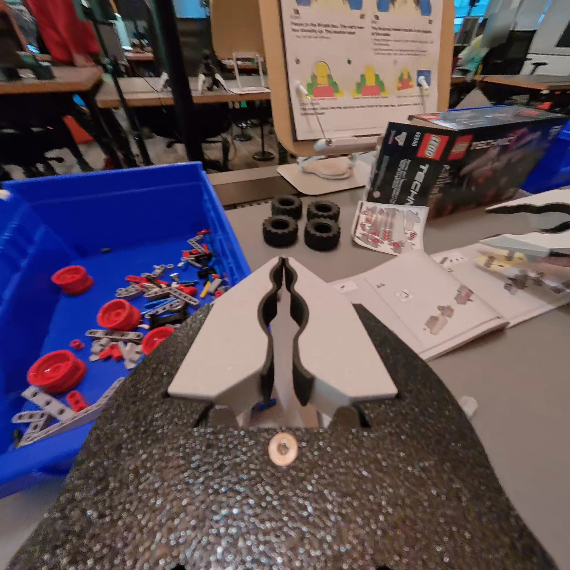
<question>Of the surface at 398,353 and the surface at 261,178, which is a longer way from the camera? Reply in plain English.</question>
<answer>Of the surface at 398,353 and the surface at 261,178, the one farther from the camera is the surface at 261,178.</answer>
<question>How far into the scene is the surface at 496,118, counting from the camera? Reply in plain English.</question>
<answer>The surface at 496,118 sits 364 millimeters from the camera.</answer>
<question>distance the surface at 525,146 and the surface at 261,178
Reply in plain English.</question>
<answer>The distance of the surface at 525,146 from the surface at 261,178 is about 470 millimeters.</answer>
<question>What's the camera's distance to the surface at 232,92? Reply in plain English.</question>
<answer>The z-distance from the camera to the surface at 232,92 is 1363 millimeters.</answer>
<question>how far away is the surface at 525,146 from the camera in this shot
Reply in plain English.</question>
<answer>The surface at 525,146 is at a depth of 389 millimeters.</answer>
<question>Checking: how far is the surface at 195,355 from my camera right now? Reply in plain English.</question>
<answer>Seen from the camera, the surface at 195,355 lies at a depth of 75 millimeters.</answer>
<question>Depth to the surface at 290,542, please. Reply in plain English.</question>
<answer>From the lens, the surface at 290,542 is about 39 millimeters away.</answer>
